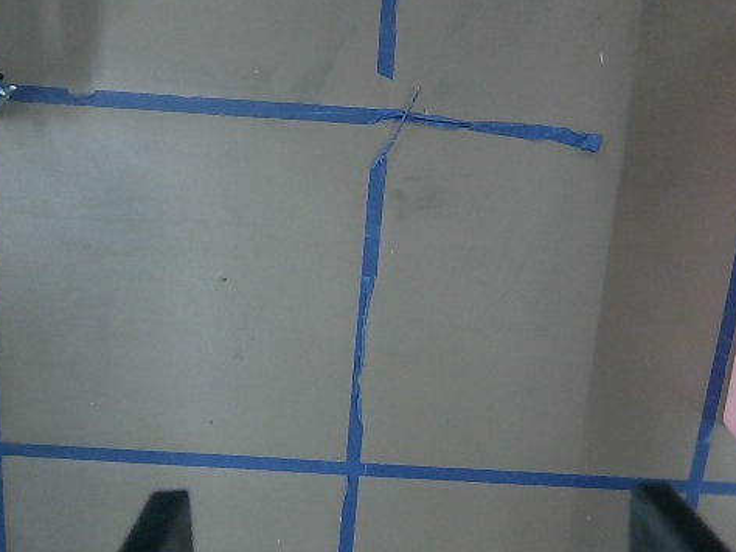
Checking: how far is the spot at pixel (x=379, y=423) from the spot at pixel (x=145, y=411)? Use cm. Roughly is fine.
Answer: approximately 16 cm
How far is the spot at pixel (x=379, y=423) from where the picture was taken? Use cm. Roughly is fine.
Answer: approximately 49 cm
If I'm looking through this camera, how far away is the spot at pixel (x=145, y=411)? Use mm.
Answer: approximately 483 mm
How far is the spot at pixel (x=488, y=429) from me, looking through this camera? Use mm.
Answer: approximately 494 mm
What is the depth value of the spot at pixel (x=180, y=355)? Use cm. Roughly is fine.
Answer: approximately 47 cm
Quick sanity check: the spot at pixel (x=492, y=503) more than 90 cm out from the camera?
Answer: no
